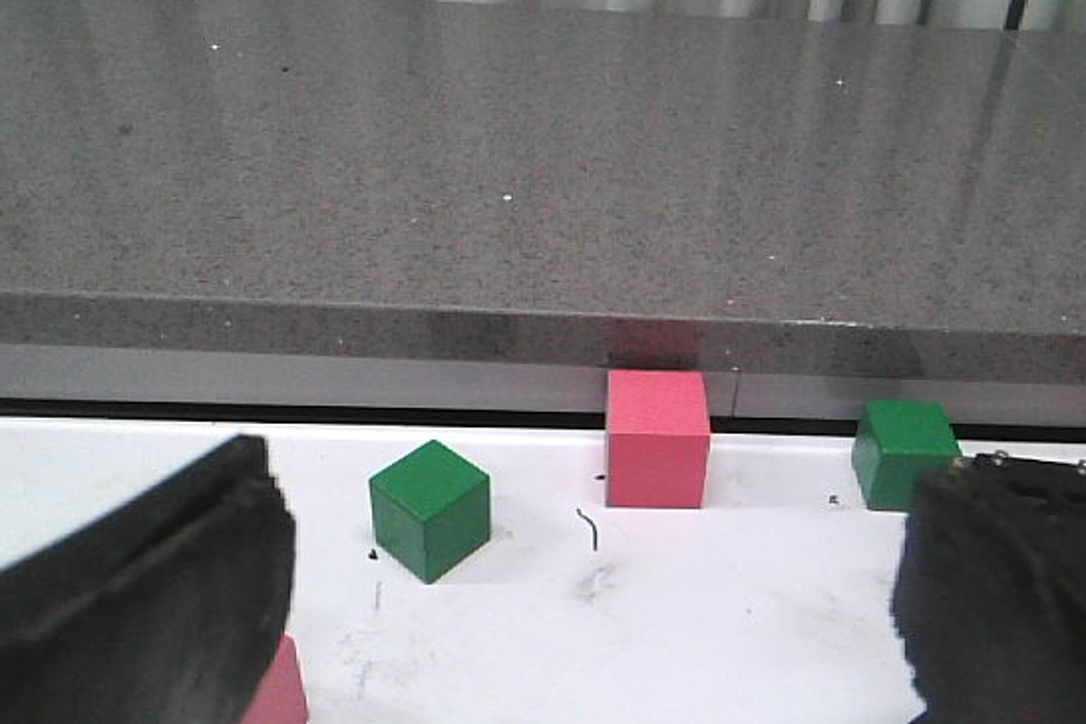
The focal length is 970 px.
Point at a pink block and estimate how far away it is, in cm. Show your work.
Position in the image: (657, 408)
Edges: (658, 372), (658, 506)
Size in pixels = 506 − 372 = 134 px
Physical size ≈ 8.1 cm
Depth = focal length × physical size ÷ size in pixels = 970 × 8.1 ÷ 134 = 58.6 cm
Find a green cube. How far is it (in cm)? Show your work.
Position in the image: (430, 500)
Edges: (380, 546), (480, 470)
Size in pixels = √((480 − 380)² + (546 − 470)²) = 126 px
Physical size ≈ 7.2 cm
Depth = focal length × physical size ÷ size in pixels = 970 × 7.2 ÷ 126 = 55.4 cm
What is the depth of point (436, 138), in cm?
80.3
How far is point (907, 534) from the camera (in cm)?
10.3
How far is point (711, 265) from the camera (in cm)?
65.6
